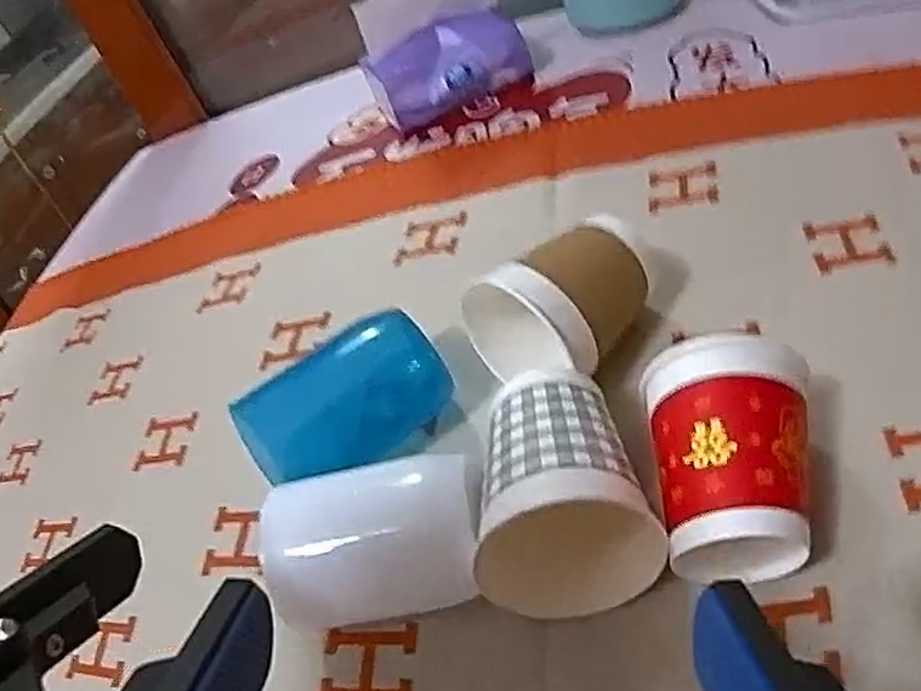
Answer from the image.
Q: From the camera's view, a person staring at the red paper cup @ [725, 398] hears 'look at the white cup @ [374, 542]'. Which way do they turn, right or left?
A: left
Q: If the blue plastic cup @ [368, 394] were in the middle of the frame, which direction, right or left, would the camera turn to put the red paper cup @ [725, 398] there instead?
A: right
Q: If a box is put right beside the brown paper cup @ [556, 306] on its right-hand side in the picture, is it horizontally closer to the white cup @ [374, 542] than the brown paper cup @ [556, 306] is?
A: no
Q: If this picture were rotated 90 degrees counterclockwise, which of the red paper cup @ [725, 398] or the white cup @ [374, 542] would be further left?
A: the red paper cup
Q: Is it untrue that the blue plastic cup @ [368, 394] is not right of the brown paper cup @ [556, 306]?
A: no
